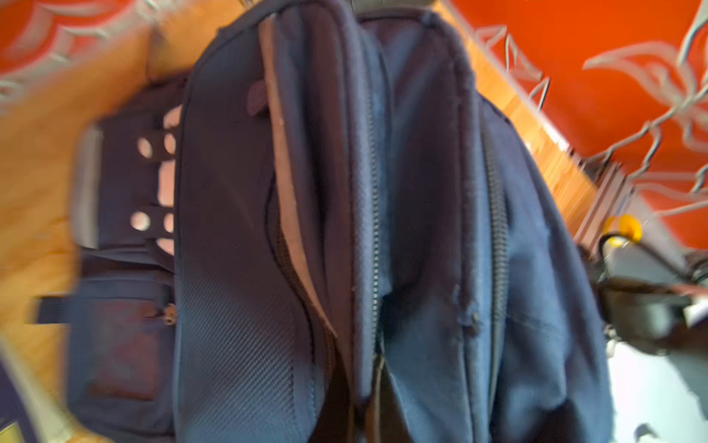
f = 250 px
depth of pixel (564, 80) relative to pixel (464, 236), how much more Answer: 17.2 inches
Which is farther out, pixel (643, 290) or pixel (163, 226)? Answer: pixel (643, 290)
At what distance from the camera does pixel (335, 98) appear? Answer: 2.8 inches
